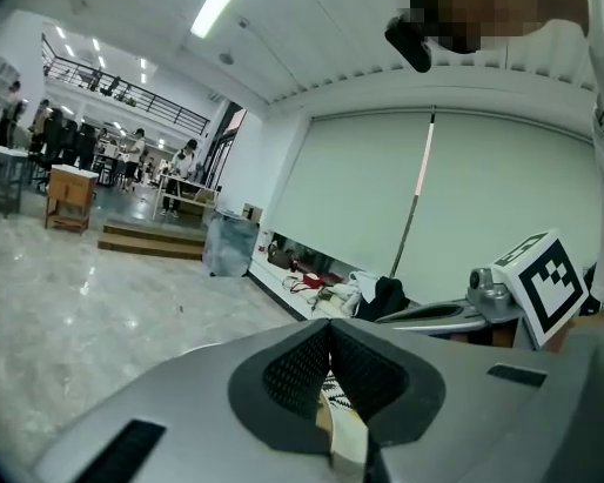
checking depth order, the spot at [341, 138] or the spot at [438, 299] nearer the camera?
That's the spot at [438, 299].
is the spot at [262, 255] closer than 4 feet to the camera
No
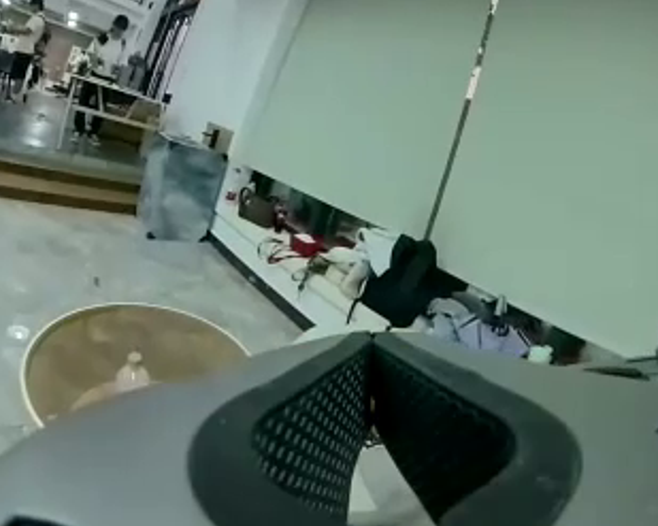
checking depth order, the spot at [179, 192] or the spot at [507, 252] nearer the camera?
That's the spot at [507, 252].
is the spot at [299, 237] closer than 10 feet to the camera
Yes
